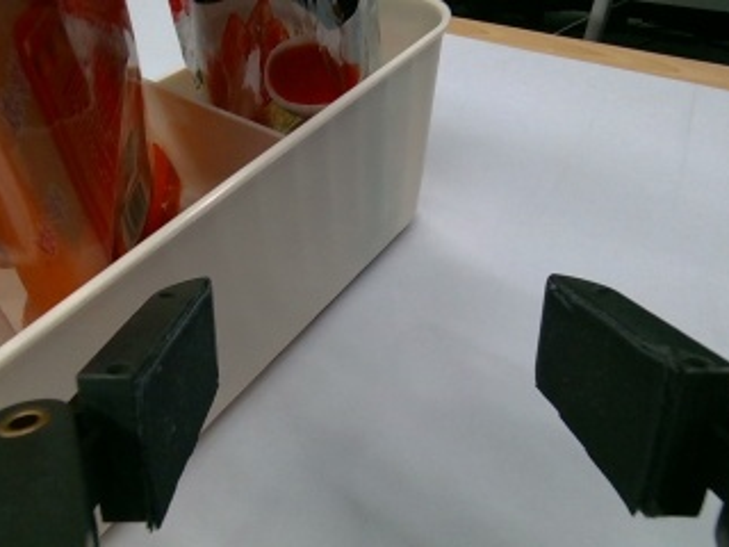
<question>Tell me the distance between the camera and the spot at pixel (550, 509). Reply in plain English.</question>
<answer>The z-distance from the camera to the spot at pixel (550, 509) is 15.2 cm.</answer>
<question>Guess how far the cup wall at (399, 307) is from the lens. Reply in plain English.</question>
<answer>This photo doesn't show any cup wall.</answer>
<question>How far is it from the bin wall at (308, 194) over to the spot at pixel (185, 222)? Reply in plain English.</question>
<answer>In the real scene, the bin wall at (308, 194) and the spot at pixel (185, 222) are separated by 4.5 cm, point to point.</answer>
